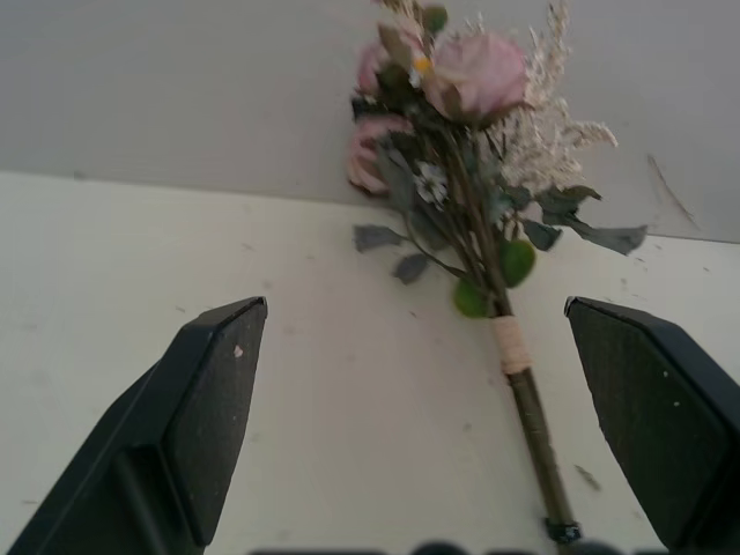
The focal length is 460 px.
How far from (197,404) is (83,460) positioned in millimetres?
15

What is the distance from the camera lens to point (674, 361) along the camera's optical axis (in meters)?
0.07

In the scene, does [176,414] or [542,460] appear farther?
[542,460]

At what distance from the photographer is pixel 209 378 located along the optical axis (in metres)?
0.07

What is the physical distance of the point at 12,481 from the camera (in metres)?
0.16

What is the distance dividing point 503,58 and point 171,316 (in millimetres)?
191

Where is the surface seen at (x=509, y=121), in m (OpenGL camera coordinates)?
(0.068, 0.080, -0.225)

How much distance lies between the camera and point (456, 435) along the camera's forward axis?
207 mm

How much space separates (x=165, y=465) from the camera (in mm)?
59

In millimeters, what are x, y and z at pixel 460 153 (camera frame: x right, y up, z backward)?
(44, 64, -223)

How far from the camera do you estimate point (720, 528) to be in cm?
6.3

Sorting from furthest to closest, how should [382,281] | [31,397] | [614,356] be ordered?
1. [382,281]
2. [31,397]
3. [614,356]

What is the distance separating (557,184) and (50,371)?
0.794ft

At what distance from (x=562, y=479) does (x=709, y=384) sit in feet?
0.54

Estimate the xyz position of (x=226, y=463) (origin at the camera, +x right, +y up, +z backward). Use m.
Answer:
(-0.025, -0.031, -0.077)

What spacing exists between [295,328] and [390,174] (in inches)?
3.69

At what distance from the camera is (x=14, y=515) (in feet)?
0.52

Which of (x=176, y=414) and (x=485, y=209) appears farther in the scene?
(x=485, y=209)

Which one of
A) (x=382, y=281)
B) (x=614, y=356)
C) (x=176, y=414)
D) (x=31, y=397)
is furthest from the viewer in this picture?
(x=382, y=281)

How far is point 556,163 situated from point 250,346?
7.39 inches

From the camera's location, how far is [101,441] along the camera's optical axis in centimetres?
5.9

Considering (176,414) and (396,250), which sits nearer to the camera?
(176,414)

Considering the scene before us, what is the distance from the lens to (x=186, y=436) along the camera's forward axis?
0.208 ft
